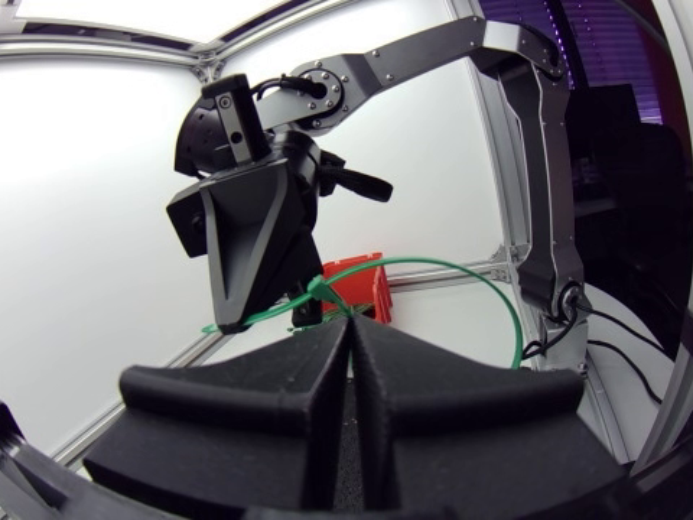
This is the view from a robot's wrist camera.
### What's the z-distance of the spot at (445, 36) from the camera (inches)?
9.7 inches

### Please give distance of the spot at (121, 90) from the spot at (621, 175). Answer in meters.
1.731 meters

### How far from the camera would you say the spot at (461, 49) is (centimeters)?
25.1 centimeters

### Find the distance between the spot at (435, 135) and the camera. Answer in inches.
27.5 inches

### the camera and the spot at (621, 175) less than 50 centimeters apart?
Nope

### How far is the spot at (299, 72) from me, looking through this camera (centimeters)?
23.1 centimeters

